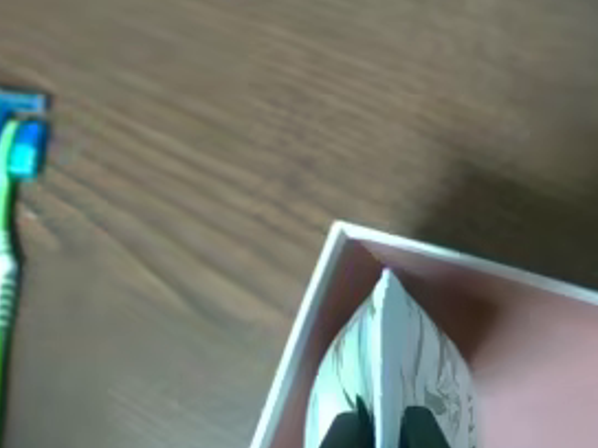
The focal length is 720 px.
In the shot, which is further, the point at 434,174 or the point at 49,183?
the point at 49,183

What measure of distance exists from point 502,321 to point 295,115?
0.440ft

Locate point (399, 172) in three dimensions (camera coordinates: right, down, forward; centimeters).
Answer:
(4.5, -2.3, 31.7)

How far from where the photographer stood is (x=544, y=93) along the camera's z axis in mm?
305

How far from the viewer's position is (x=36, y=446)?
1.107 feet

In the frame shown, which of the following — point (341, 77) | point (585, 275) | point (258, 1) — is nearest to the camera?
point (585, 275)

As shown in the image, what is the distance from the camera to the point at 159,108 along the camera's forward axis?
0.36 meters

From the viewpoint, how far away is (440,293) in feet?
0.96

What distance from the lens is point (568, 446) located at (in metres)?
0.27

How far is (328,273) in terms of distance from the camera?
0.717ft

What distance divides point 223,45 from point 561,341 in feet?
0.70

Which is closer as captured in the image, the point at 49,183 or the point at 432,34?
the point at 432,34

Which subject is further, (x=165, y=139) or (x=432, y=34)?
(x=165, y=139)

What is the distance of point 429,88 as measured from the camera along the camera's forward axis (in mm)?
321

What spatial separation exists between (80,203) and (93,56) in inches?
3.07

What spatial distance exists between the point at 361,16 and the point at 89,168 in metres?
0.15

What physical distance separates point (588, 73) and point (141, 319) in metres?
0.23

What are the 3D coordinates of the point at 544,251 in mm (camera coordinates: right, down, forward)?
(103, 12, 291)

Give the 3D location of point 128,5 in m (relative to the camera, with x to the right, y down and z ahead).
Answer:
(-0.087, -0.113, 0.378)

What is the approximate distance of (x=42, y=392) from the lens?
34.3 cm

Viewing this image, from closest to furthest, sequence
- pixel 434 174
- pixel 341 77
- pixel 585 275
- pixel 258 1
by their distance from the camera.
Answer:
pixel 585 275 → pixel 434 174 → pixel 341 77 → pixel 258 1

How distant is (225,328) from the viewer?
324 mm

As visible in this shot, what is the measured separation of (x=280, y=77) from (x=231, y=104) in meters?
0.03
